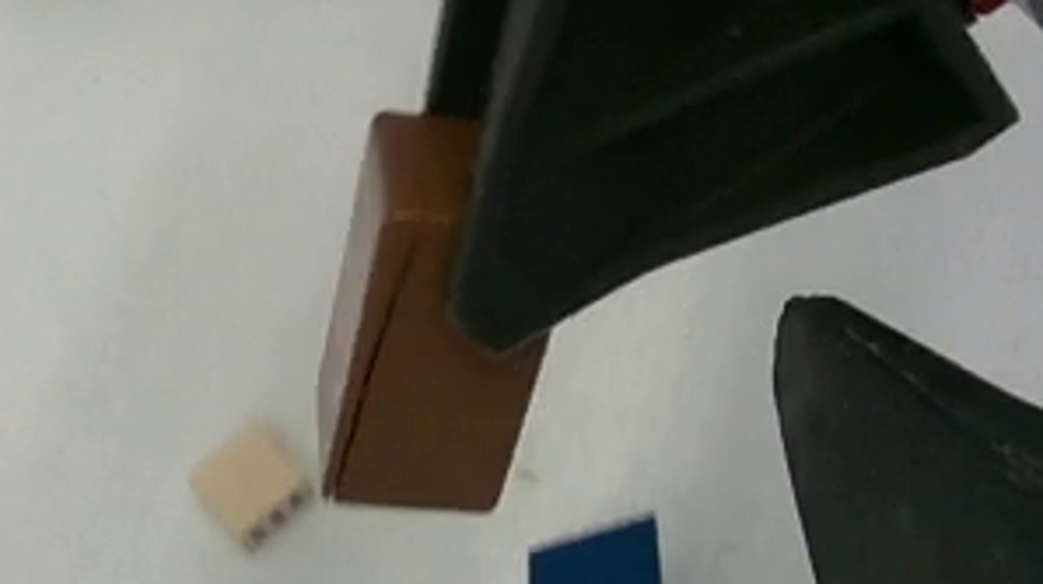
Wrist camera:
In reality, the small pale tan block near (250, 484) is 33 mm wide.
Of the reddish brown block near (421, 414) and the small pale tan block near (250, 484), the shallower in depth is the reddish brown block.
